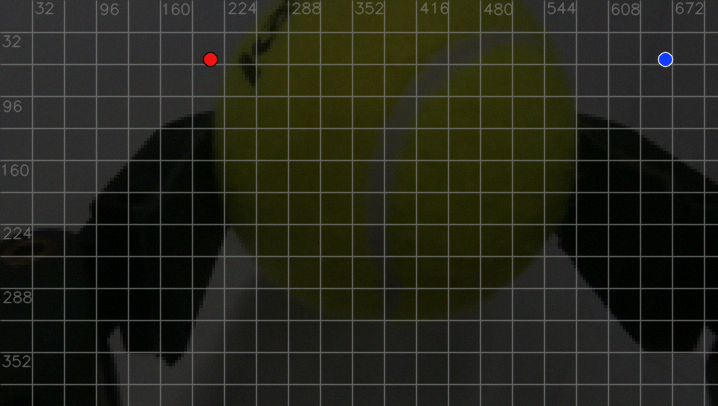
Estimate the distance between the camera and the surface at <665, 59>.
Estimated at 0.218 metres.
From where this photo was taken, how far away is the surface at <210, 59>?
Approximately 0.175 metres.
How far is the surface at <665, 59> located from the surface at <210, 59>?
They're about 0.189 metres apart.
